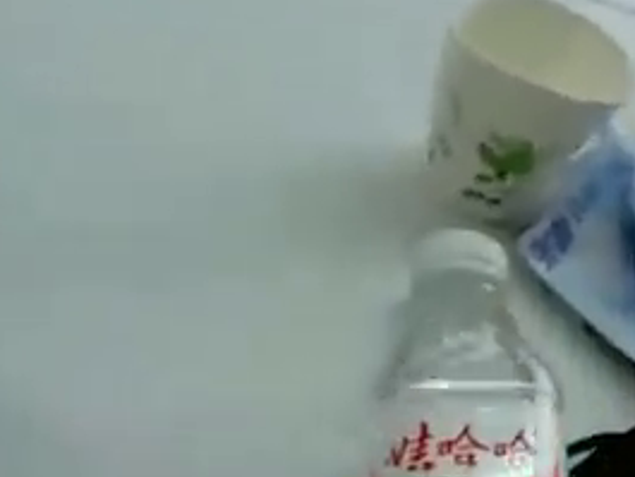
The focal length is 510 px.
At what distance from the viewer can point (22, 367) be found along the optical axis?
0.166m

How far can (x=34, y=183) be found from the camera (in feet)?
0.697

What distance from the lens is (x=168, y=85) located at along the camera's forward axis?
0.821 ft

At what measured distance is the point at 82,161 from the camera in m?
0.220

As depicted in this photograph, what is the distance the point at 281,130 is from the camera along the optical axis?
0.234 meters

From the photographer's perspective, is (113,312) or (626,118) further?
(626,118)

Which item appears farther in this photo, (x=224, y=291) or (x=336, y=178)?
(x=336, y=178)

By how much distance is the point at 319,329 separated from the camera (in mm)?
180

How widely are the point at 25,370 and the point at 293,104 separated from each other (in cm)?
16.8

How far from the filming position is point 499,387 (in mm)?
88

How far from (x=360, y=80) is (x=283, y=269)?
0.393 ft

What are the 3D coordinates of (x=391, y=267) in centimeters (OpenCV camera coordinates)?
(2.9, 1.1, 19.6)

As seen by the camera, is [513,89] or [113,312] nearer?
[513,89]

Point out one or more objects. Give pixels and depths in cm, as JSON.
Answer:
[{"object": "table", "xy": [113, 197], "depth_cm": 20.9}, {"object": "paper cup", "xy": [518, 101], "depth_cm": 15.0}]

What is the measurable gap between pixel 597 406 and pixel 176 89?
0.797 feet

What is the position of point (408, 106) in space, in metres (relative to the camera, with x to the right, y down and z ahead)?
(0.044, -0.067, 0.250)

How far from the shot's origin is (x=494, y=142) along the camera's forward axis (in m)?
0.169

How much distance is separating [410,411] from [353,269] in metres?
0.106
